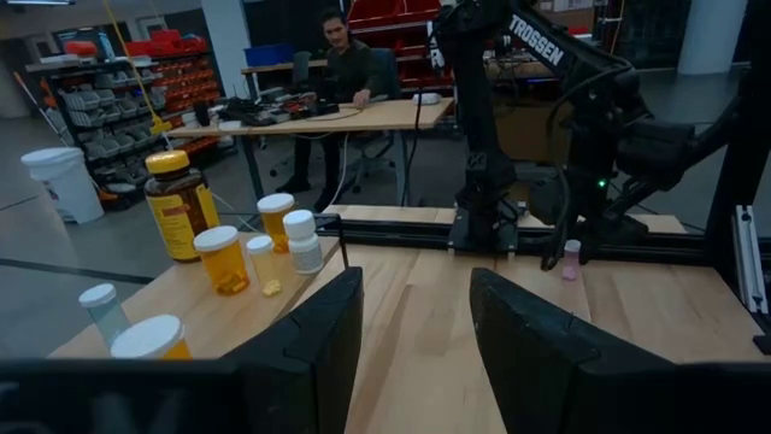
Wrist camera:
Query: how far is the white cap seen at (215, 239) in front of gripper along the direction its pointing
Give it in cm. Just the number.
Result: 28.0
Query: Could you tell me how far to the left or right the white cap seen at (215, 239) is from the fingers (cm)? Just the number. Use signs: + is right.
Result: -19.3
